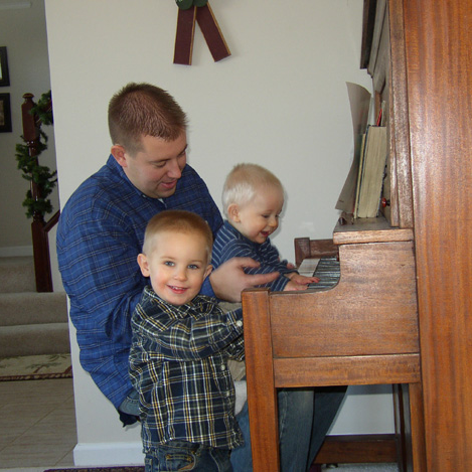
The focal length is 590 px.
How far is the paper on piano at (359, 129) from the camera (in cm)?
153.4
